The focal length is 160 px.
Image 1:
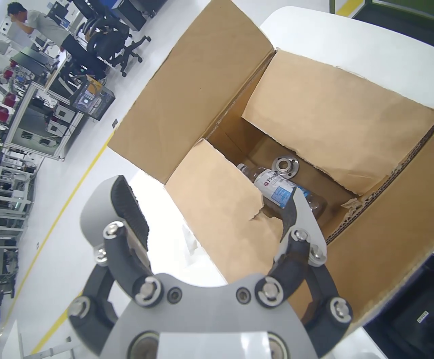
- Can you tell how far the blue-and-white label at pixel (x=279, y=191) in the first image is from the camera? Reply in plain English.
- 29.1 centimetres, roughly.
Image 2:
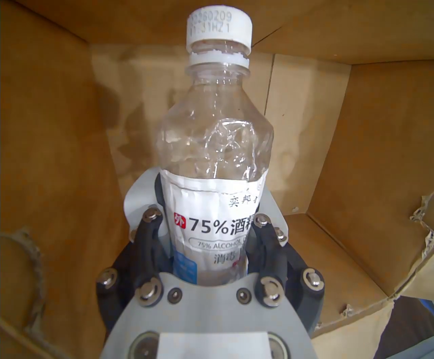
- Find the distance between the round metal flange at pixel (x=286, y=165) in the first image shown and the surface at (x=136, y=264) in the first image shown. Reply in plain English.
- approx 36.2 centimetres
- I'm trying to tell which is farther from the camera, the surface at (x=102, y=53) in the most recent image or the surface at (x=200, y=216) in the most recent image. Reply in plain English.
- I'd go with the surface at (x=102, y=53) in the most recent image.
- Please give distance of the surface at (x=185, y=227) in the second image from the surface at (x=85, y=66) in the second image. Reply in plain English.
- Just about 15.4 centimetres.
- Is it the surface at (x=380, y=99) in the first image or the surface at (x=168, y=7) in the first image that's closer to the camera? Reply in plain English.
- That would be the surface at (x=380, y=99) in the first image.
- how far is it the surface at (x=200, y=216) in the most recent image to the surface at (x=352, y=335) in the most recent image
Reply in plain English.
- I'd say 21.4 centimetres.
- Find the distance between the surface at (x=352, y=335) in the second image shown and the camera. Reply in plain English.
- Roughly 14.3 centimetres from the viewpoint.
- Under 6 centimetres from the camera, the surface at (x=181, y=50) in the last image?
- No.
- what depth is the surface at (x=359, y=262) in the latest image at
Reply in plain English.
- Roughly 19.1 centimetres from the viewpoint.
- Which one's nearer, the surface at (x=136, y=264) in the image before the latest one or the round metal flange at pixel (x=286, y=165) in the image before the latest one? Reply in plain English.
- The surface at (x=136, y=264) in the image before the latest one, by the look of it.
